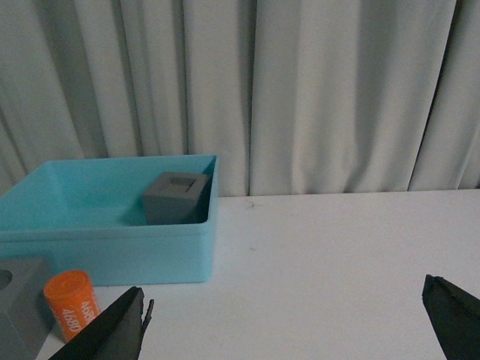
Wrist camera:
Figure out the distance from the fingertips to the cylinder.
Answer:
32.6 centimetres
